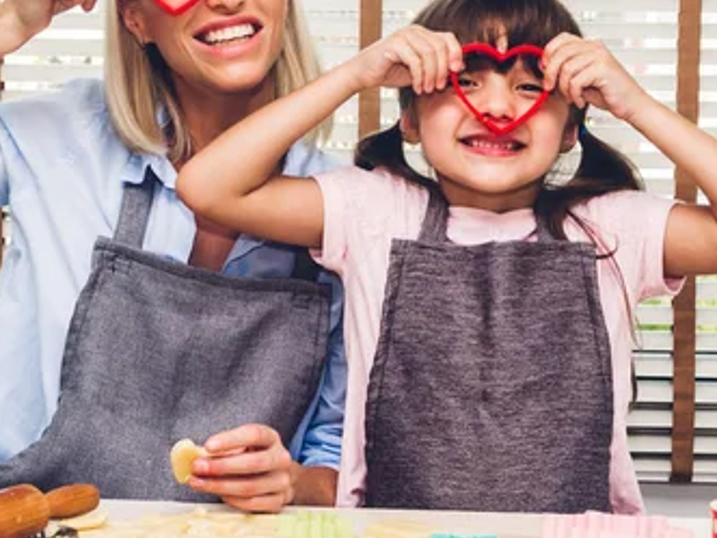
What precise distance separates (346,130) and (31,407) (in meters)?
1.09

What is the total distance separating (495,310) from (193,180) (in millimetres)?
458

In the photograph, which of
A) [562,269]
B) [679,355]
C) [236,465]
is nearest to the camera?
[236,465]

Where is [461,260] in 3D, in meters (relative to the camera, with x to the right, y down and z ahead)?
(0.14, -0.01, 1.90)

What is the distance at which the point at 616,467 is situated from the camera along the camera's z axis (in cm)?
199

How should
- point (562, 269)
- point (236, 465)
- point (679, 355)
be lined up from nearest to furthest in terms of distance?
point (236, 465)
point (562, 269)
point (679, 355)

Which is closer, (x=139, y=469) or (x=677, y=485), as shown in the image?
(x=139, y=469)

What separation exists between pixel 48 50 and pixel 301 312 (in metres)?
1.16

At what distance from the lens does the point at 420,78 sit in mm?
1883

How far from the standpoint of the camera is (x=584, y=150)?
7.09ft

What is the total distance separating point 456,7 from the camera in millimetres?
2027

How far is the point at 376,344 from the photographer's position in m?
1.92

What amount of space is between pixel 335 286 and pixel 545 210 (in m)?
0.33

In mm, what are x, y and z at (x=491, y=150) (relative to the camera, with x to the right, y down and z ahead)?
(183, -164, 1937)

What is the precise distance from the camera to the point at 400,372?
74.6 inches

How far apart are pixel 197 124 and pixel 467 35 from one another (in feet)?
1.55

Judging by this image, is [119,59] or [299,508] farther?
[119,59]

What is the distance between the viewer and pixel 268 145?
1949mm

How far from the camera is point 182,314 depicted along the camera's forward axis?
194cm

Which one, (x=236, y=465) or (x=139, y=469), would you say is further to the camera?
(x=139, y=469)

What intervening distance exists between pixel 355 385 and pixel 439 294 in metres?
0.19

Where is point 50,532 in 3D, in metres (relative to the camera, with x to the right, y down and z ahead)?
(-0.33, 0.28, 1.47)

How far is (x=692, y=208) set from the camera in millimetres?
2026
